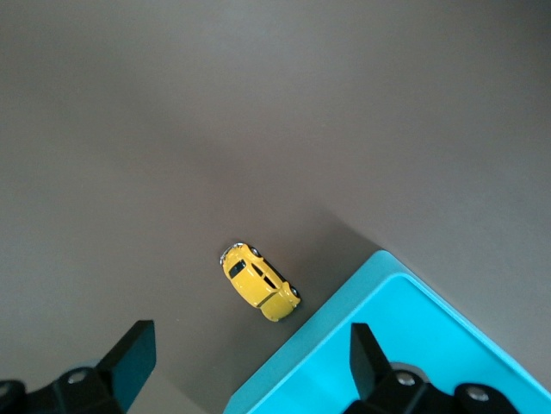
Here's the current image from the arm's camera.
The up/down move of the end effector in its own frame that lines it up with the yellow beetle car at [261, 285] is 5.4 centimetres down.
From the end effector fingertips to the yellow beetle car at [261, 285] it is 22.4 centimetres.
